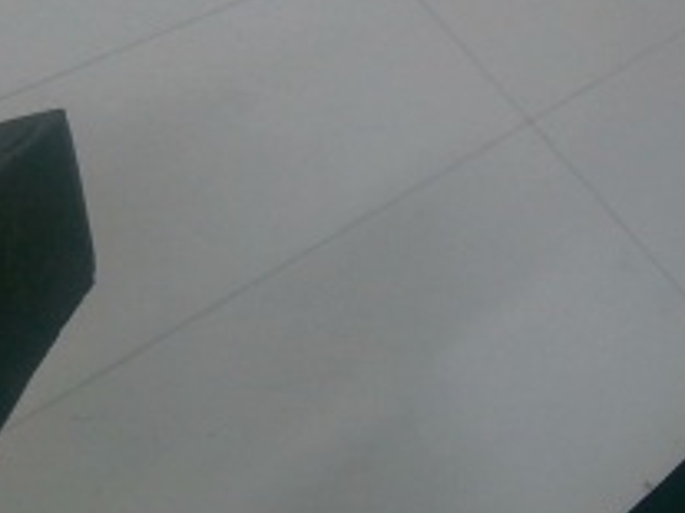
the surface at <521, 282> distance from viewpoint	0.212 meters.
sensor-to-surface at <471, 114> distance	0.236 meters.
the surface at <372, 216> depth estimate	0.218 meters.
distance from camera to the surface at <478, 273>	0.213 meters.
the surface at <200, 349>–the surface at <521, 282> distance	0.094 meters.
